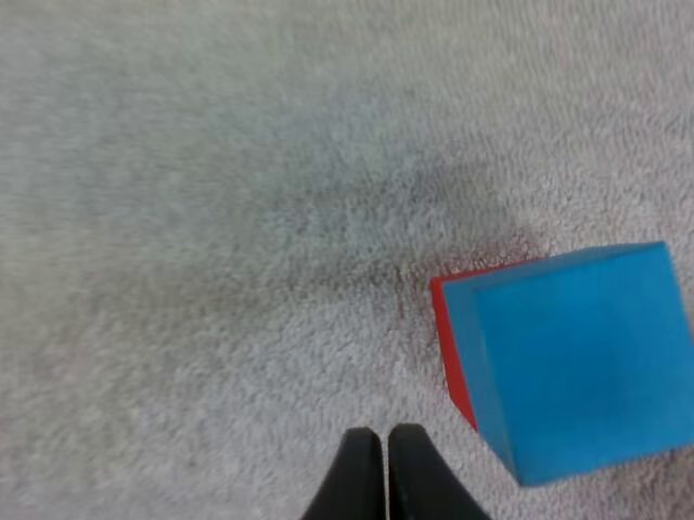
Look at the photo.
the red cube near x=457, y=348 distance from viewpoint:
17.7 cm
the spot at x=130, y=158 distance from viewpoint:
21.4 cm
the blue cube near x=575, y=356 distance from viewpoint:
13.2 cm
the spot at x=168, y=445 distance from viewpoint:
21.0 cm
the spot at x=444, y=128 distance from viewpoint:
21.1 cm
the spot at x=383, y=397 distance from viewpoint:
20.8 cm
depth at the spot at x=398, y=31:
21.3 cm
